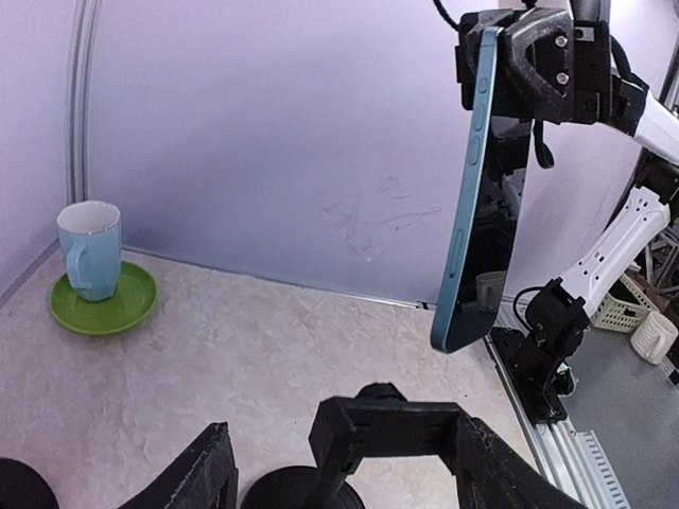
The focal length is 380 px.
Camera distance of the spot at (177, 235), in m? 0.611 metres
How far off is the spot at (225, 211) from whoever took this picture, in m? 0.594 metres
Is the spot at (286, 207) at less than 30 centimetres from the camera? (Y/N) N
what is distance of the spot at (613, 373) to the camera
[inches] 21.9 inches
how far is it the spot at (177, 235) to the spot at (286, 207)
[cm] 20.2 centimetres
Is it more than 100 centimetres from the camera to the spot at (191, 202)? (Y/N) N
